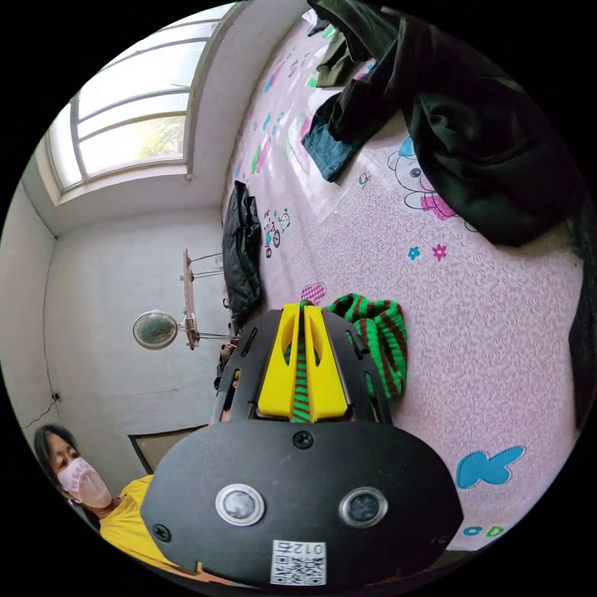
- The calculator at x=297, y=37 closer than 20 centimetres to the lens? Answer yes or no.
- not visible
- In the actual world, the point at x=426, y=175 is how far from the point at x=147, y=268?
- 194.3 centimetres
- Measure the point at x=420, y=331 to the point at x=209, y=305, straight line.
- 166.2 centimetres
- Compute the depth of the fan in camera coordinates.
- 64.2 centimetres
